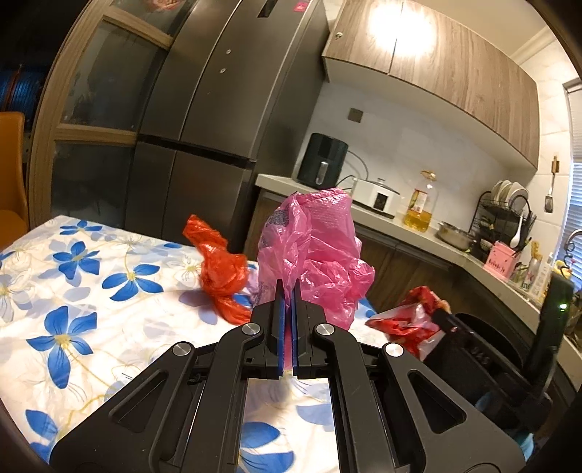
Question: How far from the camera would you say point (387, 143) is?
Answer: 124 cm.

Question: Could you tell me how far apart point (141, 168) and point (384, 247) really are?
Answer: 120 cm.

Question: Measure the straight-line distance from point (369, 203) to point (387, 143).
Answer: 53 cm.

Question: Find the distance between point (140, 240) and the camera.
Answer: 39 cm.

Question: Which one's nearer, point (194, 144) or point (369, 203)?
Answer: Point (194, 144).

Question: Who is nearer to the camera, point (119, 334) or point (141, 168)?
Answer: Point (119, 334).

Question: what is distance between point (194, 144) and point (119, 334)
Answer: 82 cm.

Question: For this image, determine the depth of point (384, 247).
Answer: 84 cm.

